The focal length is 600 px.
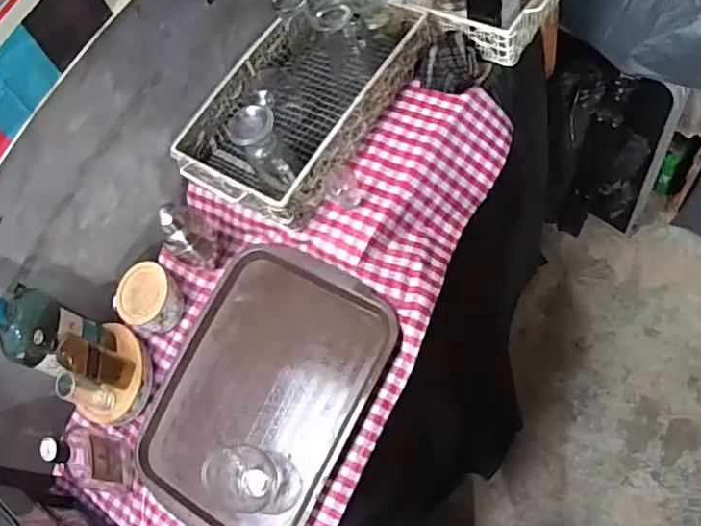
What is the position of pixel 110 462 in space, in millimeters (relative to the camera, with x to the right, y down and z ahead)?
(-382, 286, 813)

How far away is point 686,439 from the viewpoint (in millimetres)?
1230

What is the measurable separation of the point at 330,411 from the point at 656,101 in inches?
33.44

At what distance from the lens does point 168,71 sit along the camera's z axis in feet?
2.791

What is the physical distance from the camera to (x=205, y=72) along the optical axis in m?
0.917

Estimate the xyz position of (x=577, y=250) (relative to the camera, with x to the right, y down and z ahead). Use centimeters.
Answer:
(59.8, -3.5, 149.0)

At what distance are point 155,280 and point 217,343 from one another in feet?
0.437

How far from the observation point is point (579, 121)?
1132 millimetres

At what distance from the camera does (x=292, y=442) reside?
79.5cm

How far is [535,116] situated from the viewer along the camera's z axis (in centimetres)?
106.7

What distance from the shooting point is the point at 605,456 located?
1.268 m

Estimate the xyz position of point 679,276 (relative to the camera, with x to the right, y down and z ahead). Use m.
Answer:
(0.847, 0.034, 1.370)

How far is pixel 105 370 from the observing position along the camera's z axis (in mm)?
799

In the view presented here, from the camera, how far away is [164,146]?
91.6 centimetres
